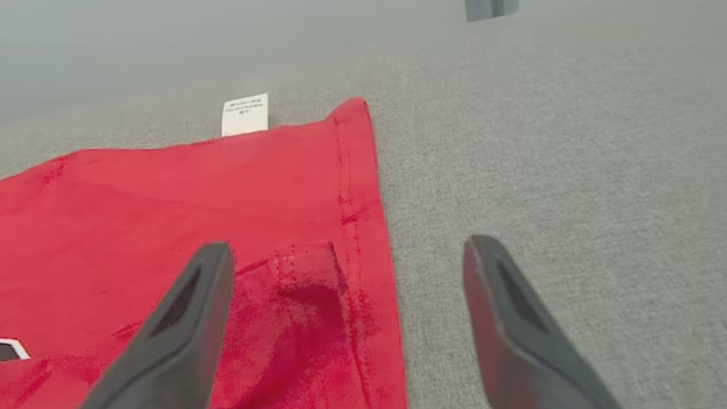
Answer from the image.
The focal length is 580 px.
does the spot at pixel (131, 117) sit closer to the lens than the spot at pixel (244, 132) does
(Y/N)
N
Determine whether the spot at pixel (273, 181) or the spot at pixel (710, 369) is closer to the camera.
the spot at pixel (710, 369)
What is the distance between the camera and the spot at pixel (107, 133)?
0.369m
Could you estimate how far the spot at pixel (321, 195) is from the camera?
0.261m
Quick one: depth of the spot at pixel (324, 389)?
0.181m
